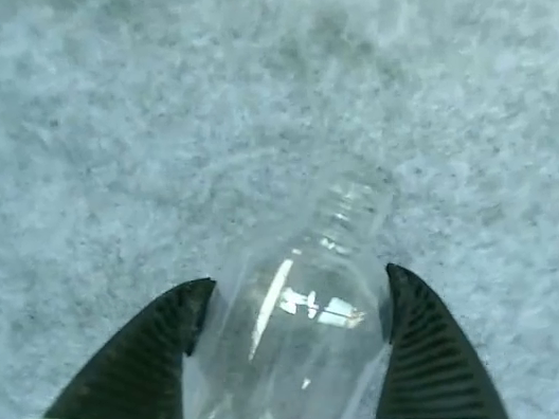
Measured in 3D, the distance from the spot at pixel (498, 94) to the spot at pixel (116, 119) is 0.089 meters.
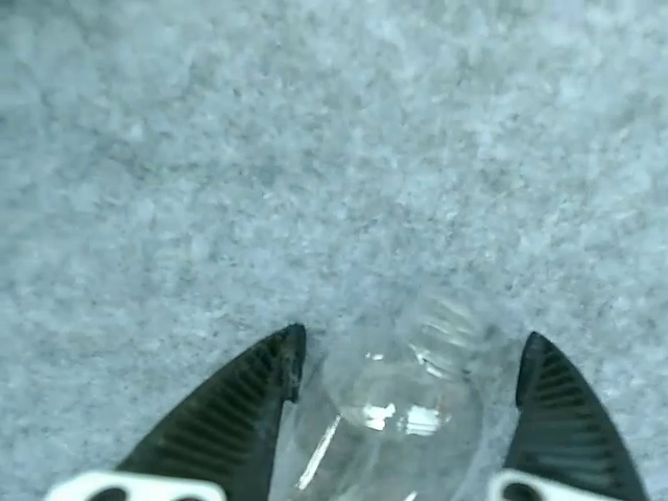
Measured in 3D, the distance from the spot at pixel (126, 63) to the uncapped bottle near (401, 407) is 0.101 meters.
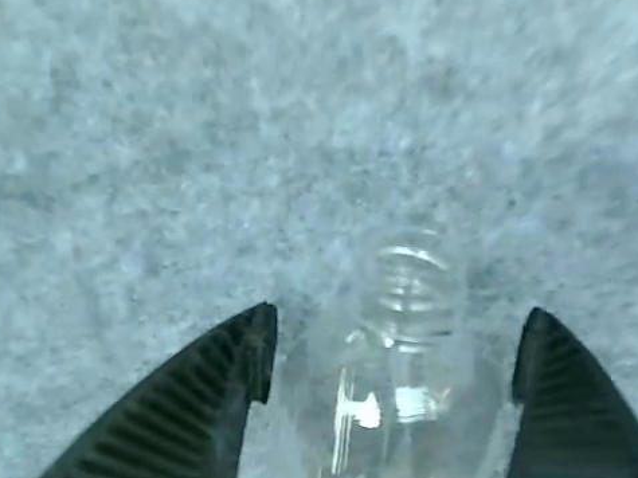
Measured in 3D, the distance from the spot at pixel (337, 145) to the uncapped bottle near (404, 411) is 0.056 meters.
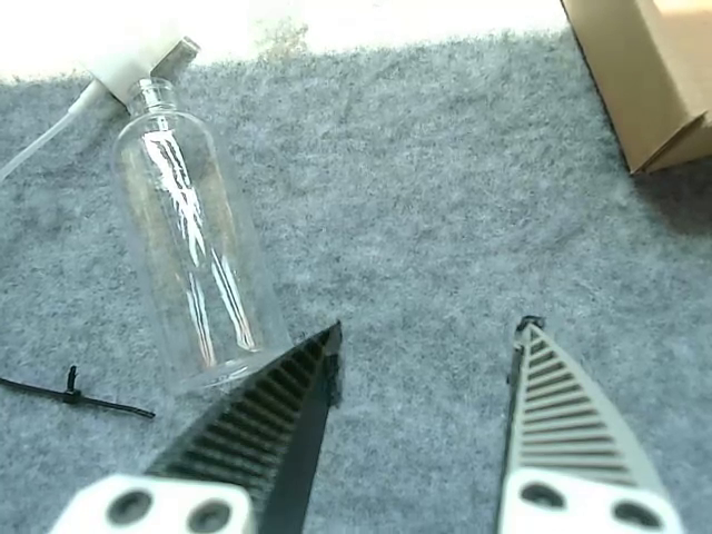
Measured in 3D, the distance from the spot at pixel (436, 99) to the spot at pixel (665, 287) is 0.105 meters.
